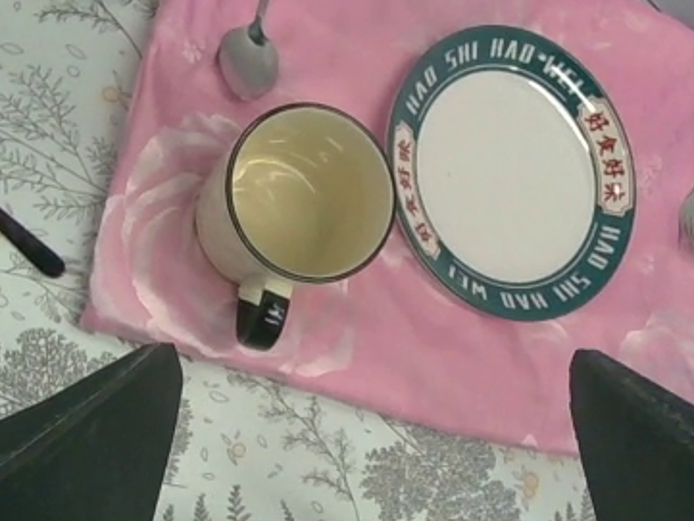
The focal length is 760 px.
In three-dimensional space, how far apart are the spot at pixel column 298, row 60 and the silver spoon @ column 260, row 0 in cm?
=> 4.2 centimeters
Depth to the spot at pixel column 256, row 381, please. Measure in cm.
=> 43.5 centimeters
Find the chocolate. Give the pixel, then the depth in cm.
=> This photo doesn't show any chocolate.
